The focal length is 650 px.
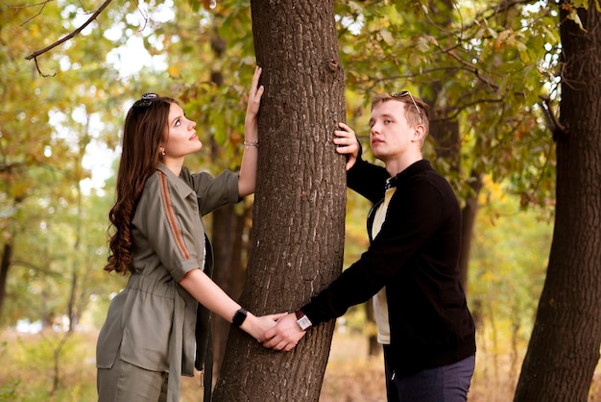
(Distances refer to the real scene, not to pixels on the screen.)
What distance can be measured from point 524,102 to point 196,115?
9.70 feet

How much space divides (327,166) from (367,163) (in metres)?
0.61

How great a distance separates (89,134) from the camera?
15359 mm

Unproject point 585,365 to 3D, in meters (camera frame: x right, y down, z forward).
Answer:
(2.13, 1.23, 4.85)

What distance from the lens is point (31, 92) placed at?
455 inches

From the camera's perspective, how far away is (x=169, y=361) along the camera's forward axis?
3150 millimetres

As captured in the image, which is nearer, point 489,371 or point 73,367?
point 489,371

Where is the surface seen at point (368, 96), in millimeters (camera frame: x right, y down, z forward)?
(619, -952, 5934)

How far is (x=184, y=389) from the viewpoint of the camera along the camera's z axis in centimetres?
916

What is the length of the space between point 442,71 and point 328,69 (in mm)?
3712

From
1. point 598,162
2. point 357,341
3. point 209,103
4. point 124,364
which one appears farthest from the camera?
point 357,341

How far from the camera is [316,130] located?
3283mm

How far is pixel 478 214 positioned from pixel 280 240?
48.2 ft

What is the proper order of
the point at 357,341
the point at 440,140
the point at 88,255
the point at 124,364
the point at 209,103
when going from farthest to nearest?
the point at 357,341, the point at 88,255, the point at 440,140, the point at 209,103, the point at 124,364

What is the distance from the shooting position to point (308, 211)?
324 centimetres

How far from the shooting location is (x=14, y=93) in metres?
11.1

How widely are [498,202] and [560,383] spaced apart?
15.8 metres

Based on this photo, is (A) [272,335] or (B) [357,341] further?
(B) [357,341]

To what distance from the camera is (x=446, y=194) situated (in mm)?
3217

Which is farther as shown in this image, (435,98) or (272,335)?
(435,98)

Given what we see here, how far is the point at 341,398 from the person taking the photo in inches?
344

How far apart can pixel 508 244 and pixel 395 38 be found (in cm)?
1917

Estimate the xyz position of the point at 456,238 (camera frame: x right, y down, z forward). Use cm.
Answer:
(78, 19, 324)
